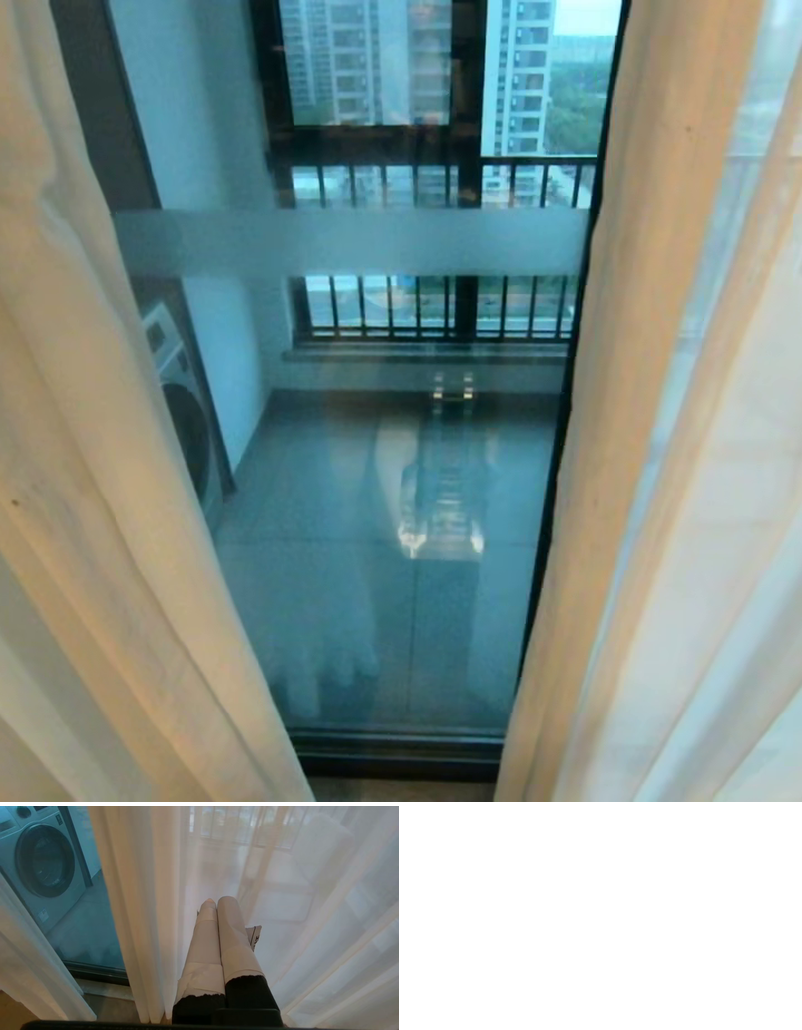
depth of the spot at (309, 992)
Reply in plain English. The distance between the lens and the spot at (309, 992) is 843 millimeters.
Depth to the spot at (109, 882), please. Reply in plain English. Looking through the camera, the spot at (109, 882) is about 448 millimeters away.
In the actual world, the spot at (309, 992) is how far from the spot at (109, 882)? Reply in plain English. The 3D distance between the spot at (309, 992) and the spot at (109, 882) comes to 867 millimeters.
